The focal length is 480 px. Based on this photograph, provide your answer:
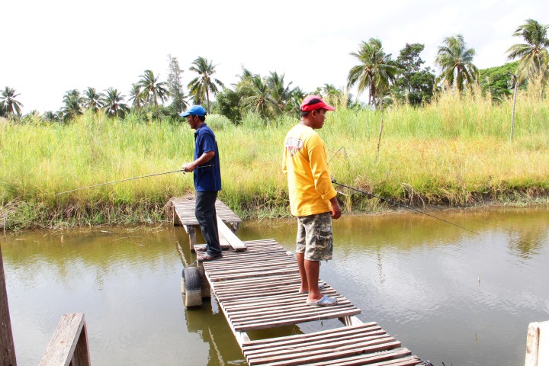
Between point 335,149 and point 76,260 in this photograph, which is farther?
point 335,149

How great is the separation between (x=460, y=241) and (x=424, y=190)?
236 centimetres

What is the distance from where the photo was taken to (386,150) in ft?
30.9

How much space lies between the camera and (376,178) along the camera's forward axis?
838cm

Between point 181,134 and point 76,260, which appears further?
point 181,134

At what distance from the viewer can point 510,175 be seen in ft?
28.3

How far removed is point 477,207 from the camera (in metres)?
8.20

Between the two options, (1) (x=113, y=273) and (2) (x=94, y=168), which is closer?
(1) (x=113, y=273)

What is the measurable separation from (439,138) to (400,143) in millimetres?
1649

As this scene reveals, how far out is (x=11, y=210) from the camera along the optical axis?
24.1ft

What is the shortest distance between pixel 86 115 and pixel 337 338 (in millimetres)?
9241

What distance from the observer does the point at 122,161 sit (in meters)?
8.98

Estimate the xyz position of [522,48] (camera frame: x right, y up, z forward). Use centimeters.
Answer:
(989, 536, 1897)

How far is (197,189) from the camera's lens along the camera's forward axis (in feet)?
13.5

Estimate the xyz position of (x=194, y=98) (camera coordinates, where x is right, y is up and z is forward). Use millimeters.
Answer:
(-6141, 6493, 36688)

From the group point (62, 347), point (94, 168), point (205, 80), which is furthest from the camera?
point (205, 80)

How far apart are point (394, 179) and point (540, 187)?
8.93ft

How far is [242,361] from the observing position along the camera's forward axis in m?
3.21

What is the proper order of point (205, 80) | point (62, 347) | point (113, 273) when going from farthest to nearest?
point (205, 80), point (113, 273), point (62, 347)

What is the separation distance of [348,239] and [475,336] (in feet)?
9.79

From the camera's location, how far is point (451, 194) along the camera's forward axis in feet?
26.9

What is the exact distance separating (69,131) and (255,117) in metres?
5.20

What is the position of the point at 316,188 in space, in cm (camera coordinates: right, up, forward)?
(27, -4, 307)
